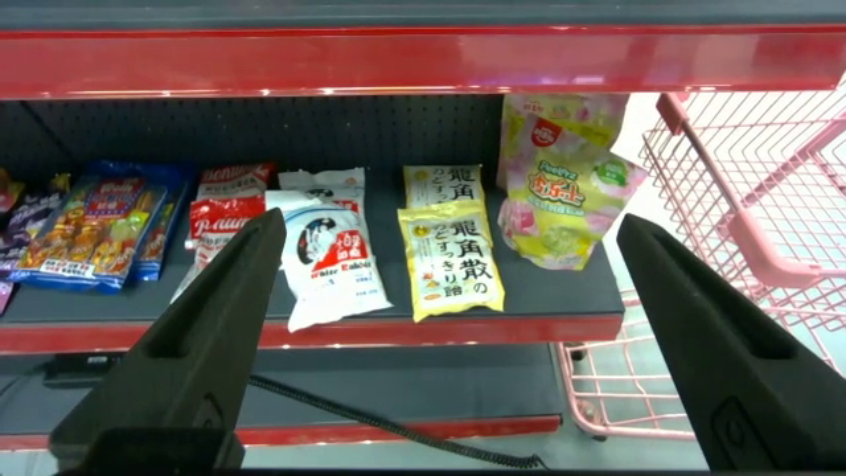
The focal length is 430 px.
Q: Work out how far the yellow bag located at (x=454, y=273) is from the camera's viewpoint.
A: Roughly 60.3 cm from the viewpoint.
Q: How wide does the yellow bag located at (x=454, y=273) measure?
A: My estimate is 12.2 cm.
